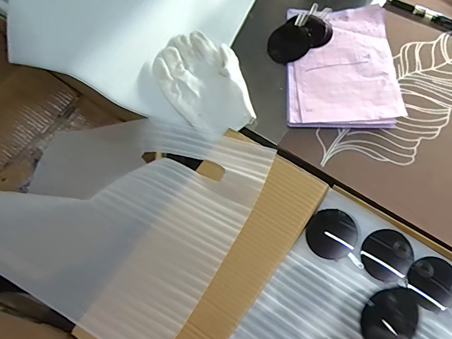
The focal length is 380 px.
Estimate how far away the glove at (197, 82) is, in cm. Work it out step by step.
Endpoints: (177, 35), (225, 132)
True size ≈ 15.3 cm
Apparent size = √((225 − 177)² + (132 − 35)²) = 108 px
Depth = focal length × true size / apparent size = 380 × 15.3 / 108 = 53.8 cm
